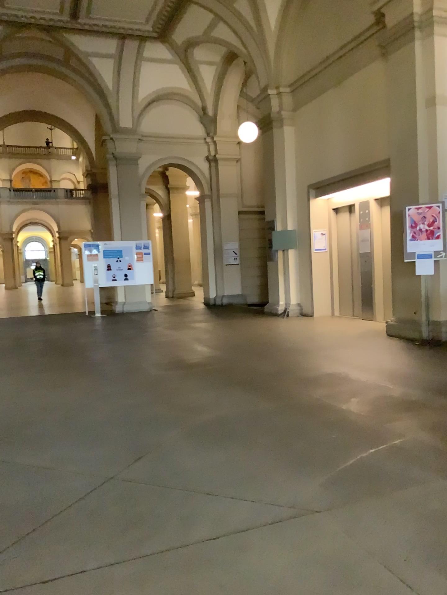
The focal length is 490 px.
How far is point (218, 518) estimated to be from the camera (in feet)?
7.22

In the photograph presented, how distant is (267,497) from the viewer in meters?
2.38

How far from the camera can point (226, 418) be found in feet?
12.0

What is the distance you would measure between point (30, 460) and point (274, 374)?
2590 mm

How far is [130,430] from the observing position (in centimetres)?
347

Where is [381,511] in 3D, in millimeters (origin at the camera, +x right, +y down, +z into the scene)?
(708, 981, 2195)

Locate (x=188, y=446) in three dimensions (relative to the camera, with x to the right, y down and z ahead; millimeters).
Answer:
(-213, 979, 3109)

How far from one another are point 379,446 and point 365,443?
0.28 feet

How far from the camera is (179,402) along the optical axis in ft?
13.6

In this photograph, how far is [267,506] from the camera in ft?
7.50

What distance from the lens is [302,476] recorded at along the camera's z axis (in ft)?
8.50

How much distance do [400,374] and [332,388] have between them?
2.58 feet

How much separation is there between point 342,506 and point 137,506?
95 cm

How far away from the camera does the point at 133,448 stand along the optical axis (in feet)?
10.2

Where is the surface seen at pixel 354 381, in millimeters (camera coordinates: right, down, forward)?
(1196, 823, 4496)

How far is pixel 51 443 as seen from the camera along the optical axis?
10.7ft
